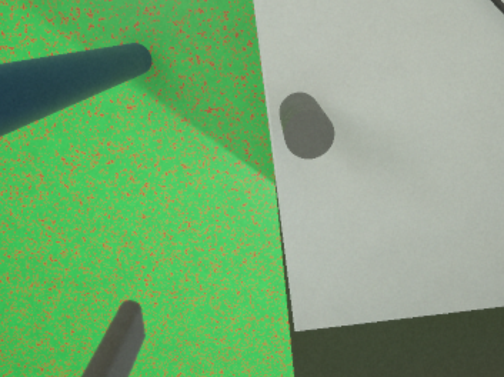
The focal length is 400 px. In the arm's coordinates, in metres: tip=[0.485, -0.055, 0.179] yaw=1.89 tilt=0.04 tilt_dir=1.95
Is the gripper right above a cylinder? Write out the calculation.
Cylinder: pixel (306, 126)
Spot straight below the gripper: (296, 145)
Error right in the image ≈ 0.005 m
Error up in the image ≈ 0.012 m
Image right, in the arm's axes = (cos(yaw), sin(yaw)) = (cos(1.89), sin(1.89)) = (-0.314, 0.949)
Image up, in the arm's axes = (-sin(yaw), cos(yaw)) = (-0.949, -0.314)
Move = error right * image right + error up * image up = 0.005 * (-0.314, 0.949) + 0.012 * (-0.949, -0.314) = (-0.013, 0.001) m
New position = tip + move = (0.485, -0.055) + (-0.013, 0.001) = (0.472, -0.054) m
Length of the move = sqrt((-0.013)^2 + 0.001^2) = 0.013 m
Lined up (within 0.02 m)? 0.013 < 0.02, so yes
